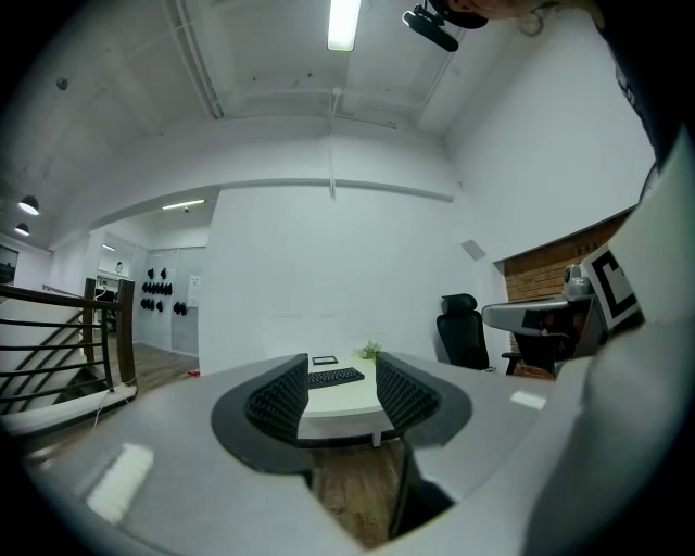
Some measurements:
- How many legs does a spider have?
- Eight
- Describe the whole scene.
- This is a wide fisheye view of an indoor space with white walls, a high white ceiling and wood-look flooring. Gripper jaws with dark ridged pads fill the foreground, and beyond them are some furniture and a patch of brick wall on the right. A railing stands on the left, near an opening to another area.
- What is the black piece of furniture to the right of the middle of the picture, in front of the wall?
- An office chair with a headrest
- How far is the distant table located at <339, 412> to the surface at <455, 277>? (Unit: meters) Format: JSON
- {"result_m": 1.40}
- So is the distant table located at <339, 412> further from the camera than 1 meter, would you say? Format: JSON
- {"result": false}
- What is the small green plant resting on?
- The small green plant is on the white table.
